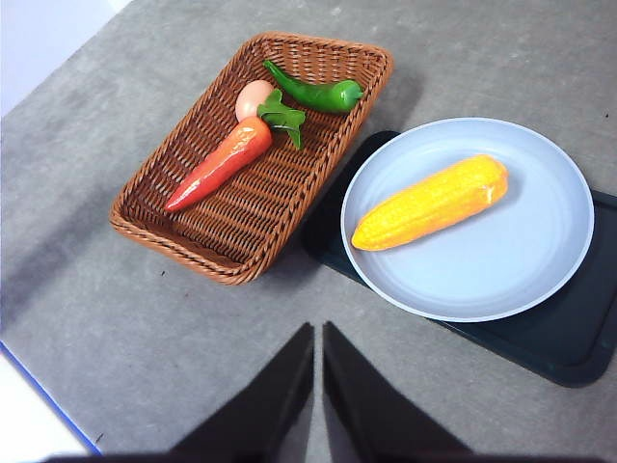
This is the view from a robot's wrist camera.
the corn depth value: 14 inches.
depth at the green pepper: 18 inches.
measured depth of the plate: 13 inches.
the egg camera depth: 19 inches.
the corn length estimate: 5 inches.
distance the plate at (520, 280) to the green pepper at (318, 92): 11 inches.
